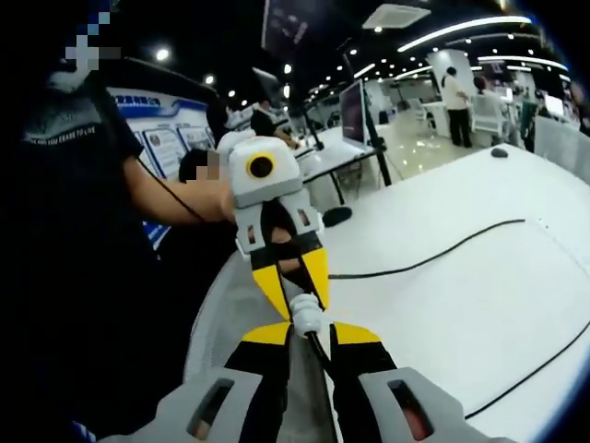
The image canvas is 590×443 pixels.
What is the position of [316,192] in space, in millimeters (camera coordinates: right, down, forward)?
(135, -382, 1991)

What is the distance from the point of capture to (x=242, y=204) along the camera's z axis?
0.661ft

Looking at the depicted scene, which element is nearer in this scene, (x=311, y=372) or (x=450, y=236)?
(x=311, y=372)

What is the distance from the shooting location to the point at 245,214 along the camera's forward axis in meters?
0.202

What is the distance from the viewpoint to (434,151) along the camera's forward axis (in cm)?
263.7

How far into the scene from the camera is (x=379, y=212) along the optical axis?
1.781 feet

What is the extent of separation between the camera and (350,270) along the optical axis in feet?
1.344

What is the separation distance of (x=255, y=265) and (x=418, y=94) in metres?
6.163

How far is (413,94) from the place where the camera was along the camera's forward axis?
3.884 meters

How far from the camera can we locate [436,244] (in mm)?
352

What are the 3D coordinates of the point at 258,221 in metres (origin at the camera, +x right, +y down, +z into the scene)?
(-0.046, -0.008, 0.195)

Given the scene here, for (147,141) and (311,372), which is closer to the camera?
(311,372)

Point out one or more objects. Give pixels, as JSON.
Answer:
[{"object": "cable", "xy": [318, 348]}]

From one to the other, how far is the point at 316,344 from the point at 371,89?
6.110 m

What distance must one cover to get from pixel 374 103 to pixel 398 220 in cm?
559.6

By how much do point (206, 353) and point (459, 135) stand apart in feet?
12.925

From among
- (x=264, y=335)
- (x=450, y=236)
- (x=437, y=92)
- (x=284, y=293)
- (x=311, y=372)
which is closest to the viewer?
(x=264, y=335)

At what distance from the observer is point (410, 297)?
289 millimetres
